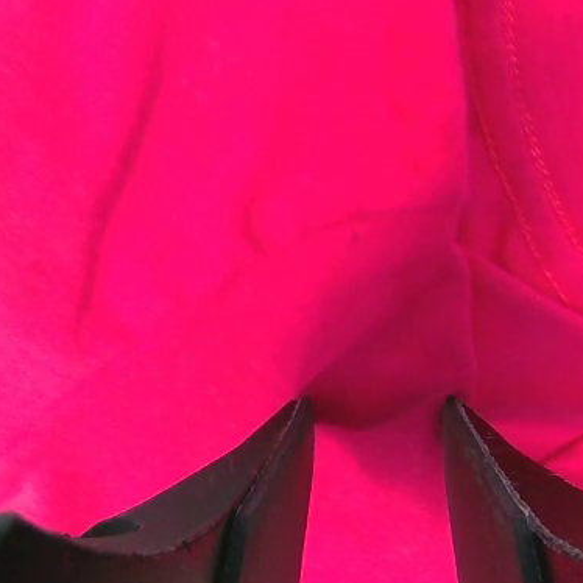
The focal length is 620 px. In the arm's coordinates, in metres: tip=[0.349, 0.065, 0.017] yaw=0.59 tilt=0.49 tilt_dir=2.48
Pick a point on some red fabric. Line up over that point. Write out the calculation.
Red fabric: at (187, 195)
Where the gripper would land: (376, 415)
Gap right in the picture ≈ -0.039 m
Gap up in the picture ≈ 0.053 m
Picture right, in the arm's axes = (cos(yaw), sin(yaw)) = (cos(0.59), sin(0.59)) = (0.831, 0.556)
Picture up, in the arm's axes = (-sin(yaw), cos(yaw)) = (-0.556, 0.831)
Move = gap right * picture right + gap up * picture up = -0.039 * (0.831, 0.556) + 0.053 * (-0.556, 0.831) = (-0.062, 0.022) m
New position = tip + move = (0.349, 0.065) + (-0.062, 0.022) = (0.287, 0.087) m
Distance to move = sqrt((-0.062)^2 + 0.022^2) = 0.066 m
Lined up already (within 0.02 m)? 0.066 >= 0.02, so no
